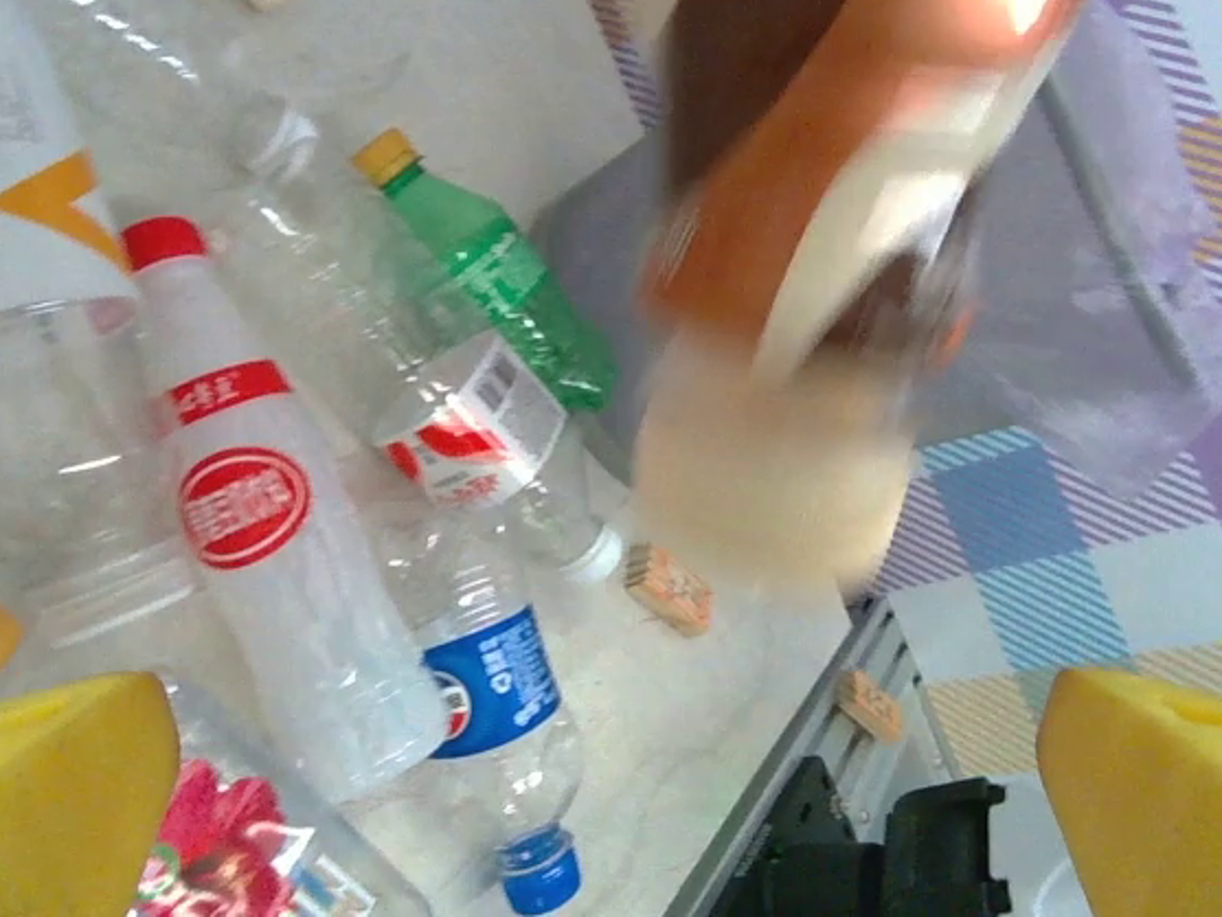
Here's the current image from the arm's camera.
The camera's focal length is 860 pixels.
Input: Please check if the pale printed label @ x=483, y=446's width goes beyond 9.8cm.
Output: no
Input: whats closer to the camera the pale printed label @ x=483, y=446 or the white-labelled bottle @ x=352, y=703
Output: the white-labelled bottle
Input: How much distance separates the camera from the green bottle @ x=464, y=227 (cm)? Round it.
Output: 38cm
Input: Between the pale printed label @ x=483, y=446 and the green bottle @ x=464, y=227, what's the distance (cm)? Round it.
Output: 10cm
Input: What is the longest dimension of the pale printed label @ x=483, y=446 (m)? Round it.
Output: 0.07m
